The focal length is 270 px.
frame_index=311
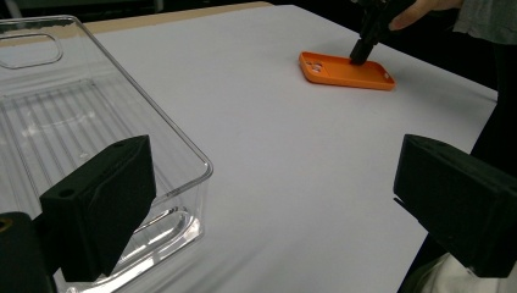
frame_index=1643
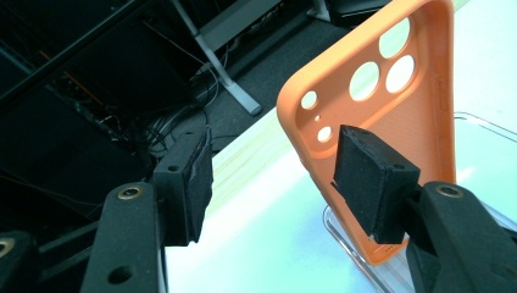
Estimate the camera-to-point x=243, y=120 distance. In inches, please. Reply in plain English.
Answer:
55.4 inches from the camera.
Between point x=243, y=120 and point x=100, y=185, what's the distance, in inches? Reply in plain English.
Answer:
Estimated: 29.4 inches.
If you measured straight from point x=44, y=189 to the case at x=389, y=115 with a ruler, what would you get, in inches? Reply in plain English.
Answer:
About 49.7 inches.
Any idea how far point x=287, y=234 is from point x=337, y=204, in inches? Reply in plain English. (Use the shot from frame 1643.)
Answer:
Somewhere around 4.8 inches.
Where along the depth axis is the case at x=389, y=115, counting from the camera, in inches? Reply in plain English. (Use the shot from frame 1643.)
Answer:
I'd estimate 4.8 inches.
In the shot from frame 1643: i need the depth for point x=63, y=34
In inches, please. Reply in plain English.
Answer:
It's about 49.2 inches away.
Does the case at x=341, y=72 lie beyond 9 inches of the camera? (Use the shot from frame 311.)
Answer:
Yes.
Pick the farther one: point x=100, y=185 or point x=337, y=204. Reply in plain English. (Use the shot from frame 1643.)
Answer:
Point x=100, y=185 lies farther out.
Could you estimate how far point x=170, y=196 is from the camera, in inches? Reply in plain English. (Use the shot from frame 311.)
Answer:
Roughly 5.7 inches.
